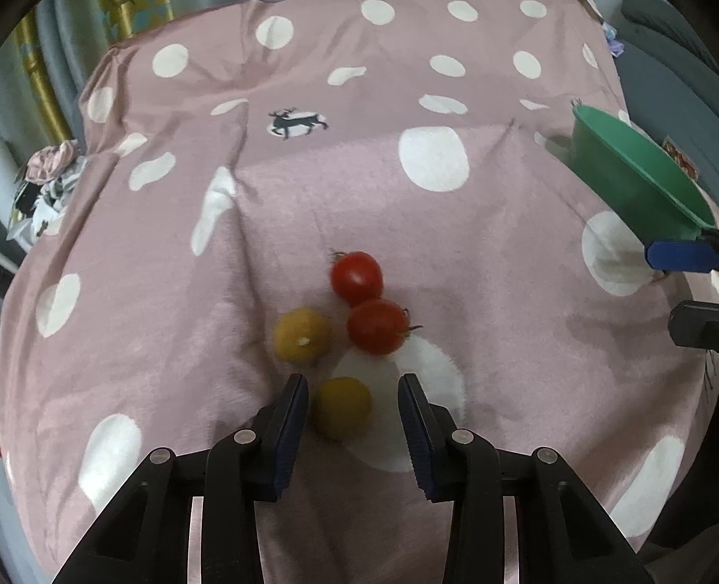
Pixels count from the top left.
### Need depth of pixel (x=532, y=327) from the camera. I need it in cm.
14.9 centimeters

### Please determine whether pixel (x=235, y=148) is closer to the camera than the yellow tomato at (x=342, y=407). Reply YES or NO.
NO

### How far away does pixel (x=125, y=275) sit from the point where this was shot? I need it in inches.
7.2 inches

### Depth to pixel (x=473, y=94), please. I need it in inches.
14.3 inches

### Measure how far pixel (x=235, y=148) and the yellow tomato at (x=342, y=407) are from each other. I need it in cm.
26.4 centimeters

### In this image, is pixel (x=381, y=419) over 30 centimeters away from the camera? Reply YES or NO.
NO

